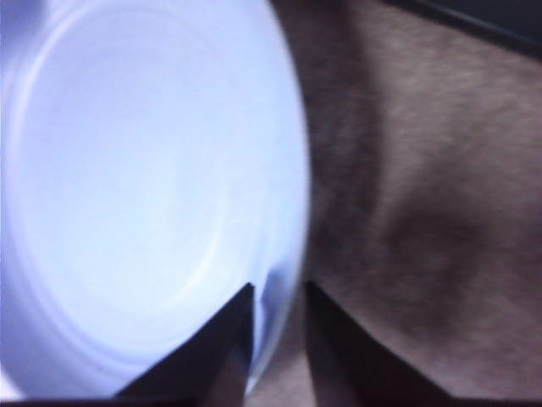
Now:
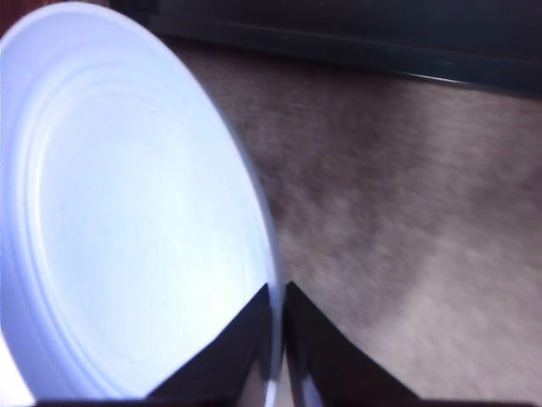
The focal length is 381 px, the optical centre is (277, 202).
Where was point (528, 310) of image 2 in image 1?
out of view
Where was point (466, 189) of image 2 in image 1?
out of view
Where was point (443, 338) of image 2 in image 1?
out of view
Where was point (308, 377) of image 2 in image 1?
on the gripper
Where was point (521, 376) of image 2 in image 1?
out of view
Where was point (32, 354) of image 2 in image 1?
out of view
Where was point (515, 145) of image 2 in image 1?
out of view
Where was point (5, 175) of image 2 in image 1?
out of view
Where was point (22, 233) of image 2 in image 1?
out of view
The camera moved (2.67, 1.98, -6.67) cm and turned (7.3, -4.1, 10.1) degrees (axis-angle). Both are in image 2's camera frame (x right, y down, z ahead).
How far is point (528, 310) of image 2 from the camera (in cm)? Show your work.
In image 1: out of view, so can't triangulate
Estimated depth ≈ 13.5 cm
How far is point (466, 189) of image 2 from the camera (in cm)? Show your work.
In image 1: out of view, so can't triangulate
Estimated depth ≈ 14.4 cm
